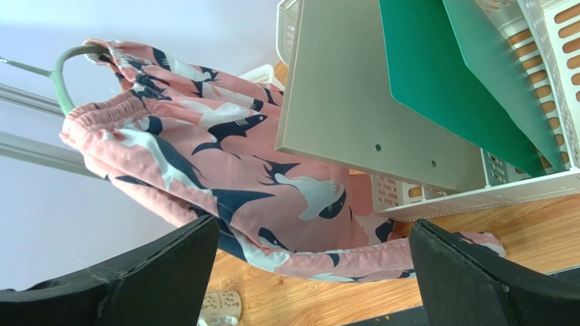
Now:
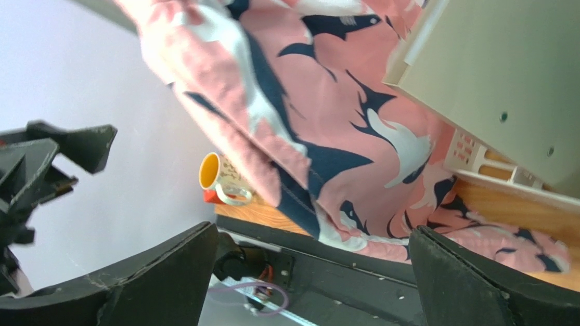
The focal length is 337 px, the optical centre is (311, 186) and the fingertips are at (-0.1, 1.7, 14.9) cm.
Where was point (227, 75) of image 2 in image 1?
[144, 159]
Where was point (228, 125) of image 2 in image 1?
[150, 188]
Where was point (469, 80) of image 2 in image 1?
[335, 129]
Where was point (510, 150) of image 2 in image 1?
[397, 168]
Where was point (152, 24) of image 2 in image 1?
[88, 144]
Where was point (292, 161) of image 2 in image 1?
[202, 199]
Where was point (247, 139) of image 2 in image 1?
[166, 194]
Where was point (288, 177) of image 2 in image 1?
[203, 212]
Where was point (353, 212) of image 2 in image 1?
[277, 240]
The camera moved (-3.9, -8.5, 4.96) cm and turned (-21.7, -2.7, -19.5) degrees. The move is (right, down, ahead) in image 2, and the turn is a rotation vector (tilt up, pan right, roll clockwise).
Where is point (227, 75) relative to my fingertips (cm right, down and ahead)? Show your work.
Match in image 1: (144, 159)
Lens distortion: small
Corrected for the turn = (144, 159) rotated by (21.7, 2.7, 19.5) degrees = (185, -37)
Parallax in y = -37 - 75 = -112 px
Pixels from centre = -37 - 186 = -223 px
Depth = (focal length · move down - pixels from centre · move ahead) / parallax = (337 · (-8.5) - (-223) · 4.96) / (-112) = (-2864.5 - (-1106.08)) / (-112) = -1758.42 / (-112) = 15.7 cm
Right of the camera = (x - centre x) · depth / focal length = (227 - 311) · 15.7 / 337 = -3.9 cm
Down from the camera = (y - centre y) · depth / focal length = (75 - 186) · 15.7 / 337 = -5.2 cm
Offset = (right, down, depth) - fingertips = (-3.9, -5.2, 15.7) - (-0.1, 1.7, 14.9) = (-3.8, -6.9, 0.8) cm
Between the fingers? no
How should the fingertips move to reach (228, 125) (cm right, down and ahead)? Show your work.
Match in image 1: (150, 188)
Lens distortion: small
Corrected for the turn = (150, 188) rotated by (21.7, 2.7, 19.5) degrees = (185, 0)
Parallax in y = 0 - 125 = -125 px
Pixels from centre = 0 - 186 = -186 px
Depth = (focal length · move down - pixels from centre · move ahead) / parallax = (337 · (-8.5) - (-186) · 4.96) / (-125) = (-2864.5 - (-922.56)) / (-125) = -1941.94 / (-125) = 15.5 cm
Right of the camera = (x - centre x) · depth / focal length = (228 - 311) · 15.5 / 337 = -3.8 cm
Down from the camera = (y - centre y) · depth / focal length = (125 - 186) · 15.5 / 337 = -2.8 cm
Offset = (right, down, depth) - fingertips = (-3.8, -2.8, 15.5) - (-0.1, 1.7, 14.9) = (-3.7, -4.5, 0.6) cm
Between the fingers? no
